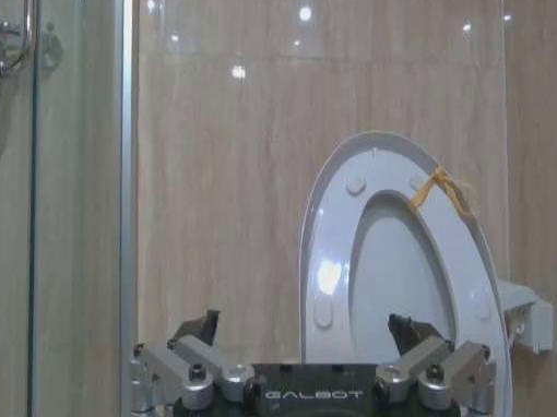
Prompt: What distance separates the spot at pixel x=510, y=68 from the camera? I need it in centimetres. Tell me briefly.
Response: Looks like 101.1 centimetres.

Prompt: What's the distance from my viewpoint to the spot at pixel x=550, y=269? I need it in centimetres. Tell me briefly.
Response: About 86.8 centimetres from the camera.

Prompt: Depth check: is the lid seen at x=376, y=158 in front of the spot at pixel x=538, y=25 from the camera's point of view?
Response: yes

Prompt: How far is the spot at pixel x=550, y=301 from where the picture was taken? I need it in centimetres. Tell me briefly.
Response: It's about 86.4 centimetres away.

Prompt: closer to camera: the spot at pixel x=36, y=357 or the spot at pixel x=516, y=212? Tell me briefly.
Response: the spot at pixel x=36, y=357

Prompt: Does the gap between the lens and the spot at pixel x=493, y=110 exceed 200 centimetres?
Response: no

